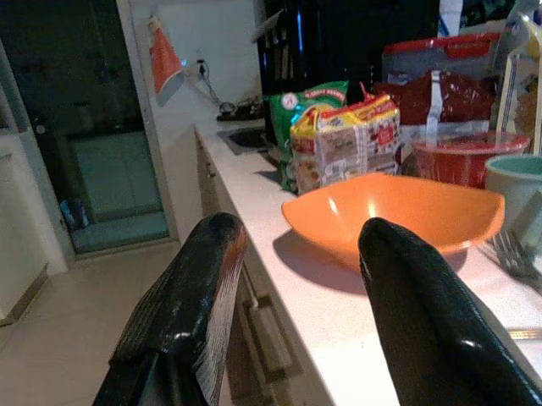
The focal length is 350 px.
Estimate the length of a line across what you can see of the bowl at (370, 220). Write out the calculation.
Real size ≈ 18.8 cm
Endpoints: (298, 234), (502, 197)
Size in the image = sqrt((502 - 298)^2 + (234 - 197)^2) = 207 px
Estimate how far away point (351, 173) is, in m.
0.485
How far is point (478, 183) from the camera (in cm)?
40.2
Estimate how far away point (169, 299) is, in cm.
6.4
